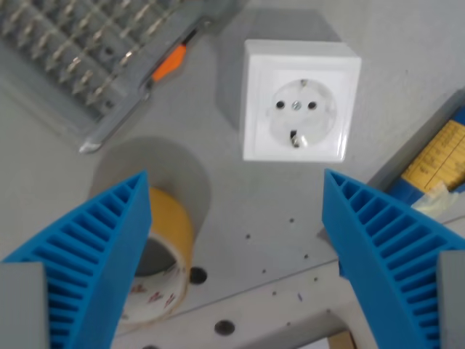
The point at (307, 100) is 3.4 cm above the tabletop.
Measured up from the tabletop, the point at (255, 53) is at 4.2 cm.
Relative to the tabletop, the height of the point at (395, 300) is 21.1 cm.
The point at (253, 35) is 0.0 cm above the tabletop.
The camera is 28.7 cm above the tabletop.
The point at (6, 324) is 22.2 cm above the tabletop.
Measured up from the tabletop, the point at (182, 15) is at 1.7 cm.
